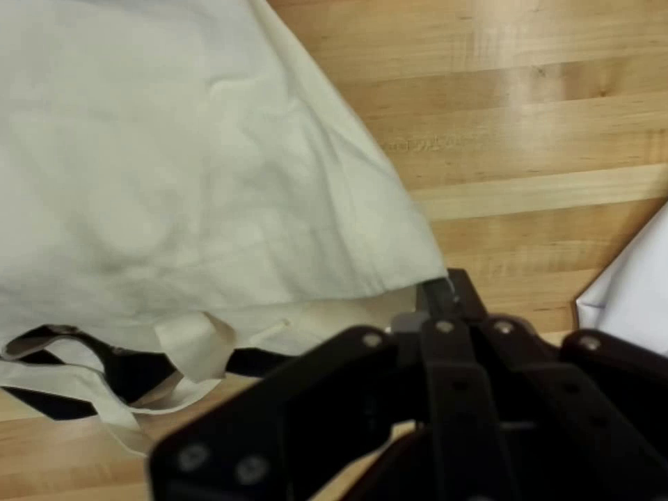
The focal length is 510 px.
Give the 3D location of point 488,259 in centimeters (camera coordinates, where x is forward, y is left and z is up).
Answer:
(38.9, -12.0, -0.7)

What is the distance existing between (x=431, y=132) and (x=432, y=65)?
1.75 inches

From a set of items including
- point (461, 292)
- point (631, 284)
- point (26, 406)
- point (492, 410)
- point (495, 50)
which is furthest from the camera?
point (26, 406)

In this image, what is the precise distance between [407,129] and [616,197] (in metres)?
0.168

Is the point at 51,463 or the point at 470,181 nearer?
the point at 470,181

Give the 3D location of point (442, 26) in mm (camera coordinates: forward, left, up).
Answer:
(335, -72, 149)

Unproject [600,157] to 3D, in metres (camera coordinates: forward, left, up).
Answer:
(0.365, -0.195, 0.068)

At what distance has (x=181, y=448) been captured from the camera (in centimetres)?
8.8

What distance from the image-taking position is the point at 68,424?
1.411ft

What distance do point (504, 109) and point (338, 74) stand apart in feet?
0.390

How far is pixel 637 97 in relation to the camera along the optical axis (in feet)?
1.156

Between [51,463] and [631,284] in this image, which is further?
[51,463]

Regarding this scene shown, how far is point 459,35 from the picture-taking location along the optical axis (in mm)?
337

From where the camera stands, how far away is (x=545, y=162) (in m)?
0.366

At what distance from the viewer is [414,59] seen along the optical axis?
342mm

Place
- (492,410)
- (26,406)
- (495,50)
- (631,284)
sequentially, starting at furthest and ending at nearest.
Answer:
(26,406)
(631,284)
(495,50)
(492,410)

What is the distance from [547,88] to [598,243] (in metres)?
0.127

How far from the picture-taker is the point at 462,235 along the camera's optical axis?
38.2cm

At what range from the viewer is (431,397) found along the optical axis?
0.309 feet

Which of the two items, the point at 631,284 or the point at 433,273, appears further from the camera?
the point at 631,284

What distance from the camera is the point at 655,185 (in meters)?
0.373

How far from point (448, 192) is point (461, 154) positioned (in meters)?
0.029

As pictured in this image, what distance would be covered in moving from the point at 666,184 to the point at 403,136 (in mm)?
204
